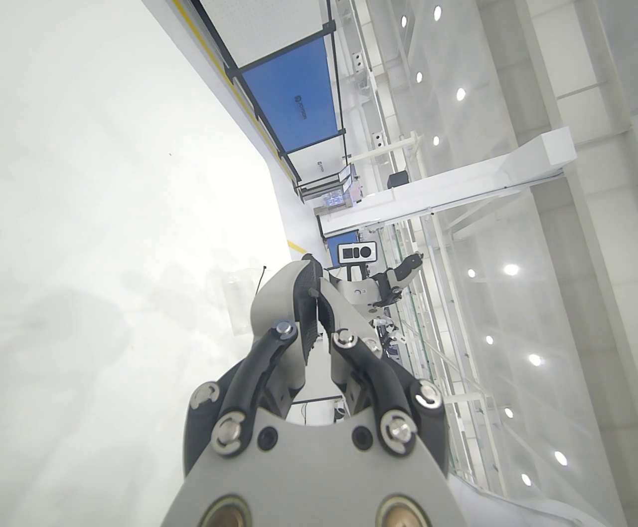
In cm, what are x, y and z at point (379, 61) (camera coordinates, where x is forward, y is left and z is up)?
(528.9, -149.3, 516.7)

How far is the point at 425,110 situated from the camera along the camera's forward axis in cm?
468.6

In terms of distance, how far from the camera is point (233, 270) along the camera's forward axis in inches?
14.16

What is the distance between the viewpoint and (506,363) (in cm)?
409.8

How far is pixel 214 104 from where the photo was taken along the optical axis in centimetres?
42.5

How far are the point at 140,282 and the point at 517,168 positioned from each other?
410.0 cm

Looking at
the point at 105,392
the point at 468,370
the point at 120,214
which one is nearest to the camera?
the point at 105,392

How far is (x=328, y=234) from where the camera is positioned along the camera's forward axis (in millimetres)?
4641

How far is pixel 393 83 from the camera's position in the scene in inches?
206.27

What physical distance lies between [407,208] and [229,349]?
4111 millimetres

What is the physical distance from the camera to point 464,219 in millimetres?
4460

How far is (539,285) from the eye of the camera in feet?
10.76

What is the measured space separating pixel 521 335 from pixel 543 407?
3.851 ft

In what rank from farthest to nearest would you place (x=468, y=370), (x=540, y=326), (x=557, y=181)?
1. (x=468, y=370)
2. (x=540, y=326)
3. (x=557, y=181)

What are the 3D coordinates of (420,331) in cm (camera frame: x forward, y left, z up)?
(540.6, -253.0, -127.9)

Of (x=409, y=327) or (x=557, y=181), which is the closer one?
(x=557, y=181)

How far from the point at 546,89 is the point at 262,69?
326.2 cm

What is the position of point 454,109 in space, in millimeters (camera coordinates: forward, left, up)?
(3974, -2476, 3034)

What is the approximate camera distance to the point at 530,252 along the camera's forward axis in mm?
3324

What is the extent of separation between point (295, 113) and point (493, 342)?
199.80 inches

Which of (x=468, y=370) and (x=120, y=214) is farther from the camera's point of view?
(x=468, y=370)

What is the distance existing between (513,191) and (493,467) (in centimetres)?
526.8

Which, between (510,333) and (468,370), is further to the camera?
(468,370)
